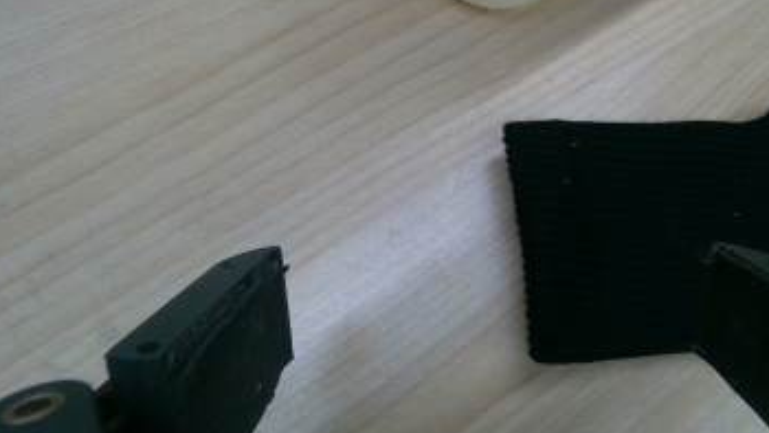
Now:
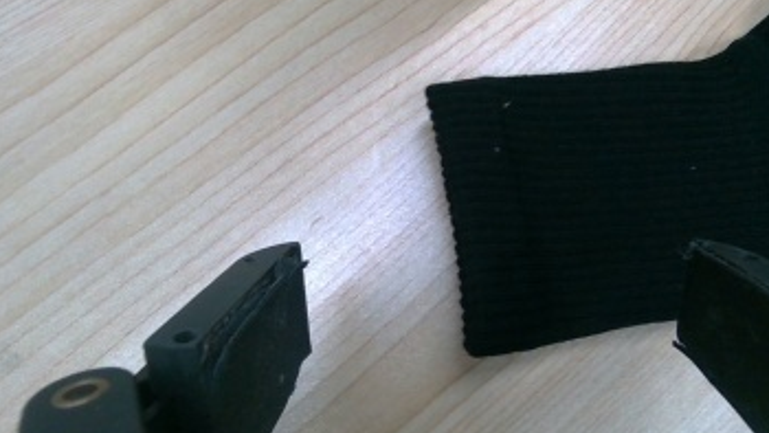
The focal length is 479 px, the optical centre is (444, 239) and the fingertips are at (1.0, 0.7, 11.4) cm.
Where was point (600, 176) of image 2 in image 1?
[655, 214]
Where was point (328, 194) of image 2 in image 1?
[406, 210]
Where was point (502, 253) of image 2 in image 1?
[568, 272]
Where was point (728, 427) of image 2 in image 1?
out of view
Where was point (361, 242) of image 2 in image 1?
[433, 256]
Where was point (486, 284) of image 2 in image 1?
[554, 298]
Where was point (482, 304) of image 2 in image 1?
[548, 316]
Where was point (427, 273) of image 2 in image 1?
[491, 289]
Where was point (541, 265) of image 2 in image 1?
[601, 287]
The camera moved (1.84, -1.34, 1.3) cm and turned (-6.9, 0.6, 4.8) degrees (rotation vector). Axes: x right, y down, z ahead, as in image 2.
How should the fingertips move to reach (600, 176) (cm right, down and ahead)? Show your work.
Same point in image 1: (655, 214)
Lens distortion: small
Without the rotation = (655, 214) rotated by (6.9, -0.6, -4.8) degrees = (647, 138)
Disparity in x = 647 - 600 = 47 px
Pixels from centre = 647 - 444 = 203 px
Depth = (focal length * move right - pixels from centre * move ahead) / disparity = (479 * 1.84 - 203 * 1.3) / 47 = (881.36 - 263.9) / 47 = 617.46 / 47 = 13.1 cm
Right of the camera = (x - centre x) * depth / focal length = (600 - 444) * 13.1 / 479 = 4.3 cm
Down from the camera = (y - centre y) * depth / focal length = (176 - 239) * 13.1 / 479 = -1.7 cm
Offset = (right, down, depth) - fingertips = (4.3, -1.7, 13.1) - (1.0, 0.7, 11.4) = (3.3, -2.4, 1.7) cm
If I closed now, would that point be between the fingertips? no
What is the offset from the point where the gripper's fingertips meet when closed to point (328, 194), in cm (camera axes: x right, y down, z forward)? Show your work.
Same point in image 1: (406, 210)
Lens distortion: small
Without the rotation = (406, 210) rotated by (6.9, -0.6, -4.8) degrees = (396, 155)
Disparity in x = 396 - 328 = 68 px
Pixels from centre = 396 - 444 = -48 px
Depth = (focal length * move right - pixels from centre * move ahead) / disparity = (479 * 1.84 - (-48) * 1.3) / 68 = (881.36 - (-62.4)) / 68 = 943.76 / 68 = 13.9 cm
Right of the camera = (x - centre x) * depth / focal length = (328 - 444) * 13.9 / 479 = -3.4 cm
Down from the camera = (y - centre y) * depth / focal length = (194 - 239) * 13.9 / 479 = -1.3 cm
Offset = (right, down, depth) - fingertips = (-3.4, -1.3, 13.9) - (1.0, 0.7, 11.4) = (-4.4, -2.0, 2.5) cm
If I closed now, would that point be between the fingertips? no
